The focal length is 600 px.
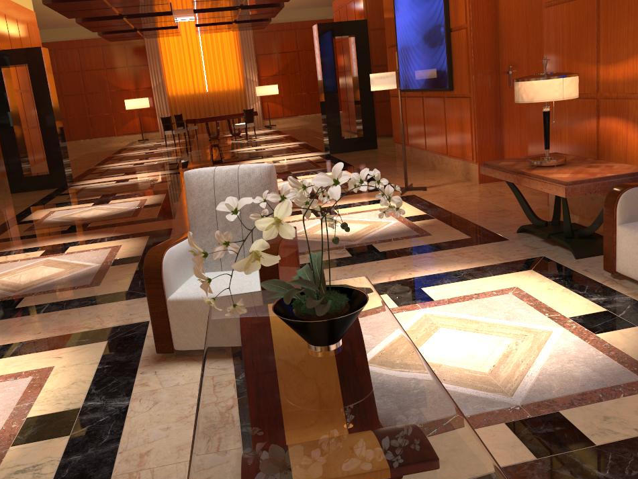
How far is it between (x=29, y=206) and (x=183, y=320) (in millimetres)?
7053

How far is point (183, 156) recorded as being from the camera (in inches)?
561

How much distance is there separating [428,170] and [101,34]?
1167 centimetres

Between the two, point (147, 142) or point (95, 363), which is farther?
point (147, 142)

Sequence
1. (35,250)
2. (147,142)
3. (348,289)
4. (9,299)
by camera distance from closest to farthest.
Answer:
(348,289) → (9,299) → (35,250) → (147,142)

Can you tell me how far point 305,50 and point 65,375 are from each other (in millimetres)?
20699

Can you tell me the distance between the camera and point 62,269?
5348mm

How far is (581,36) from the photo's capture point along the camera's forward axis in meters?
4.77

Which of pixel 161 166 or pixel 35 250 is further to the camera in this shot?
pixel 161 166

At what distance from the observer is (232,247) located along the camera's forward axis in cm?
203

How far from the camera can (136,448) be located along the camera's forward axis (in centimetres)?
250

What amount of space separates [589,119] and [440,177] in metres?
3.19

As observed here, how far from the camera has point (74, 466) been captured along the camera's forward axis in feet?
7.95

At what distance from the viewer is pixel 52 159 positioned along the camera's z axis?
35.4ft

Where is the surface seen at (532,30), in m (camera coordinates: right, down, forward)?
(2.24, -2.19, 6.11)

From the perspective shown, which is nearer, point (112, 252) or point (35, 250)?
point (112, 252)

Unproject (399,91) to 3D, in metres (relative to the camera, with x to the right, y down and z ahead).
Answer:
(0.95, -1.75, 6.92)

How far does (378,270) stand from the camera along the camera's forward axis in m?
4.41

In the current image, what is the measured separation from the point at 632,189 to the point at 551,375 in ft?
5.02

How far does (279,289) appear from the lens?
208 centimetres

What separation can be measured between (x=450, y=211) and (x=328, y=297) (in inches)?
164

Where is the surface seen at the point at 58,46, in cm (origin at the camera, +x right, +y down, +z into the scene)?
(-918, -681, 2078)

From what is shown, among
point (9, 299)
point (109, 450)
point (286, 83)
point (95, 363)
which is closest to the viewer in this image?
point (109, 450)
